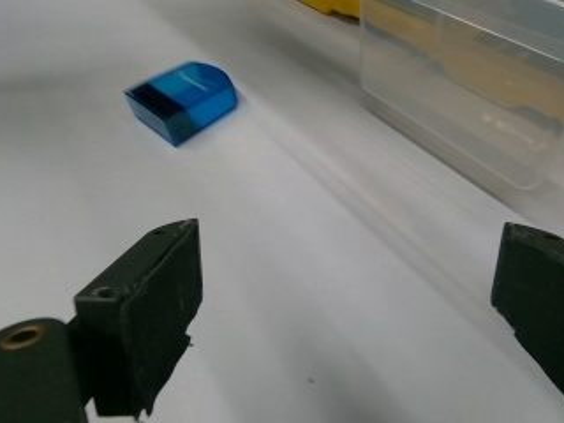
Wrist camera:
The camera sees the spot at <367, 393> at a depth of 5.6 inches.
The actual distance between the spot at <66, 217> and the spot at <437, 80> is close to 8.3 inches.
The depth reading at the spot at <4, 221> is 9.0 inches.
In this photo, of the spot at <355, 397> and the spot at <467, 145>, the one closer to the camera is the spot at <355, 397>.
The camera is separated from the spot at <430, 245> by 7.0 inches.
